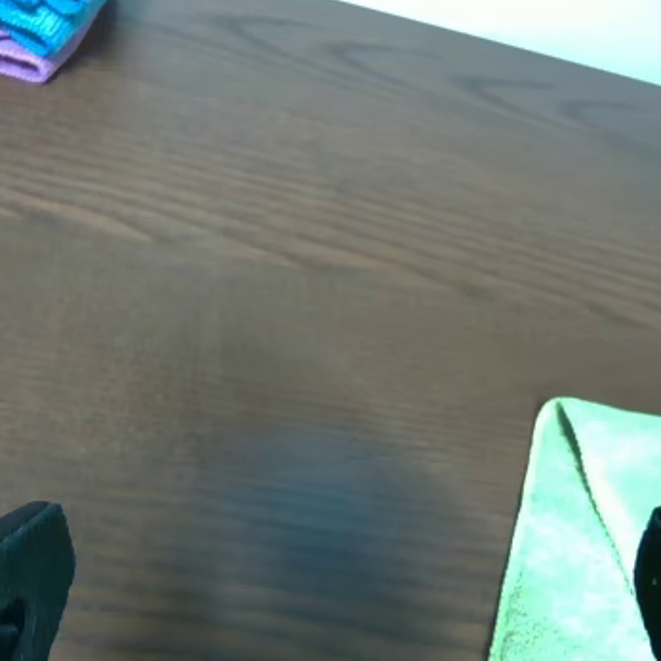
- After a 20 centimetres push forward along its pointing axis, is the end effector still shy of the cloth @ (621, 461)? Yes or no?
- no
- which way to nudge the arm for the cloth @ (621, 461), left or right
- For the cloth @ (621, 461), it's right.
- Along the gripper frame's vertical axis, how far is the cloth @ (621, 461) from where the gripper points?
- You'd move 11.3 centimetres down.
